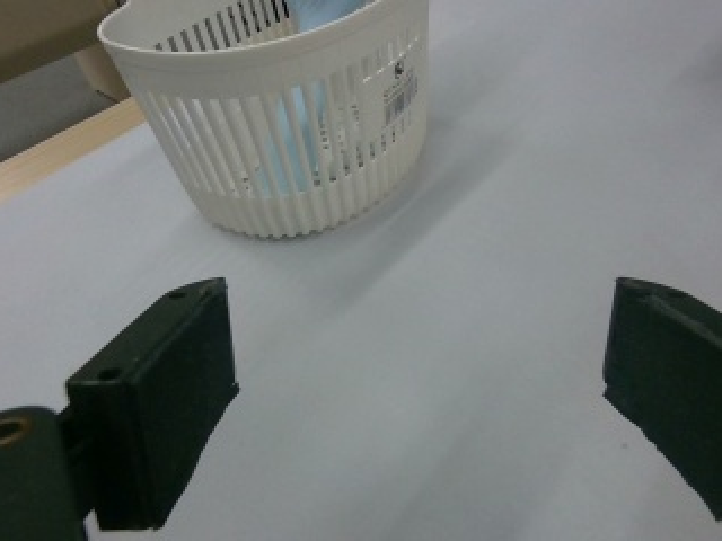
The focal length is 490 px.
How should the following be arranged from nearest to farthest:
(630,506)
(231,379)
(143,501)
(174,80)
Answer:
1. (143,501)
2. (231,379)
3. (630,506)
4. (174,80)

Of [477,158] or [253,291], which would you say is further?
[477,158]

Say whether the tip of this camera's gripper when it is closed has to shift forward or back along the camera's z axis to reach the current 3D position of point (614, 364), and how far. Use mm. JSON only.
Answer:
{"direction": "back", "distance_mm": 19}

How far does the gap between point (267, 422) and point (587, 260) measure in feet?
0.536

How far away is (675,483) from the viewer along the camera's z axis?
0.158 m

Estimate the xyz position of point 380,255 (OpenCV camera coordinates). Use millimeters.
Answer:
(10, -7, 247)

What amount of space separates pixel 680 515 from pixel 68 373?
242 millimetres

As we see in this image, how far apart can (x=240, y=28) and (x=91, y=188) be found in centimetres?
13.8

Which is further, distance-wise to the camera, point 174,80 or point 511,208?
point 511,208

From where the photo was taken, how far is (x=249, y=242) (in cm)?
26.4

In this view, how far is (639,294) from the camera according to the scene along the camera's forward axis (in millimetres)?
87

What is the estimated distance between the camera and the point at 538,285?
0.223m

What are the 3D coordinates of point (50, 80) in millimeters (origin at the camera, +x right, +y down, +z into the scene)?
(-1324, -815, 2139)

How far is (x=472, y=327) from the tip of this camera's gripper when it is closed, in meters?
0.105

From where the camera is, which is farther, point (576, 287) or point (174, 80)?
point (576, 287)

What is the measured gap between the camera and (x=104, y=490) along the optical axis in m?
0.070

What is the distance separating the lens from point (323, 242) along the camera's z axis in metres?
0.258

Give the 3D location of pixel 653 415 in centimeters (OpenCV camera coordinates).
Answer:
(5.2, 2.6, 8.4)

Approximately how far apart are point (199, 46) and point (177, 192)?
0.087 metres

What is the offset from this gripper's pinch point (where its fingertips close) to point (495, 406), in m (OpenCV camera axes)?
(0.037, 0.044, 0.072)

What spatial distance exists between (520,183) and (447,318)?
107 millimetres

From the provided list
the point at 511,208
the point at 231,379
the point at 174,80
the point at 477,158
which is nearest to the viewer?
the point at 231,379

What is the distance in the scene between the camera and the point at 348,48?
187 mm

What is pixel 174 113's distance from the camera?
0.688 feet

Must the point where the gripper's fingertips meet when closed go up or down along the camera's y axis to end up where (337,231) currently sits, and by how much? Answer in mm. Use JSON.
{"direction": "up", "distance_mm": 29}

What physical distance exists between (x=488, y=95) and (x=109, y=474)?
1.124ft

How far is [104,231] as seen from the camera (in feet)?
0.933
